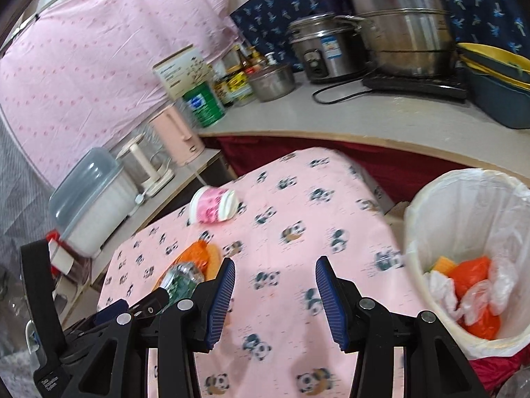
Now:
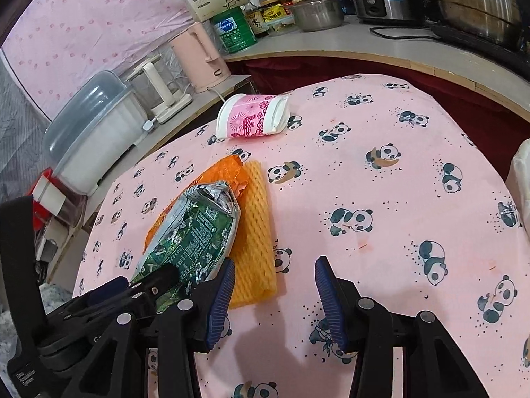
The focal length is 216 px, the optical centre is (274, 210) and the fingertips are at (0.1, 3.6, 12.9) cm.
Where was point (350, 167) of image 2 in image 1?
[270, 242]
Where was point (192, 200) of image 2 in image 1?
[175, 273]
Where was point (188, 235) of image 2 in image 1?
[175, 293]
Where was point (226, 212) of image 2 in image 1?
[193, 281]
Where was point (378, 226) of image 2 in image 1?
[281, 282]
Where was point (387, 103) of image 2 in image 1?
[305, 183]
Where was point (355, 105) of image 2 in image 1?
[283, 189]
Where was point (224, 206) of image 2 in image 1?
[192, 278]
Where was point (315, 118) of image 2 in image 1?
[255, 203]
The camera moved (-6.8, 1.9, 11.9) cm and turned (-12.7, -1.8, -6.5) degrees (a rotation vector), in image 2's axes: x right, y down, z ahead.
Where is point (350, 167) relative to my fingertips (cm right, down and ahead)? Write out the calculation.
Same point in image 1: (270, 242)
Lens distortion: small
Corrected for the turn = (270, 242) rotated by (12.7, 1.8, 6.5) degrees = (276, 194)
Parallax in x = 276 − 350 = -74 px
Pixels from centre = 276 − 274 = 2 px
Depth = (focal length × move right − pixels from centre × move ahead) ÷ parallax = (216 × (-6.8) − 2 × 11.9) ÷ (-74) = (-1468.8 − 23.8) ÷ (-74) = -1492.6 ÷ (-74) = 20.2 cm
Right of the camera ≈ 7.5 cm
Down from the camera ≈ -4.3 cm
From the fingertips = (right, down, depth) − fingertips = (7.5, -4.3, 20.2) − (0.1, 3.6, 12.9) = (7.4, -7.9, 7.3) cm
If I closed now, would that point be between the fingertips? no
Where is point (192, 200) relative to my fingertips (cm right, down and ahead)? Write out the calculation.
Same point in image 1: (175, 273)
Lens distortion: too large to triangulate
Depth by eye ≈ 16.9 cm
Right of the camera ≈ -6.8 cm
Down from the camera ≈ -0.8 cm
From the fingertips = (right, down, depth) − fingertips = (-6.8, -0.8, 16.9) − (0.1, 3.6, 12.9) = (-6.9, -4.4, 4.0) cm
If I closed now, would that point be between the fingertips? no
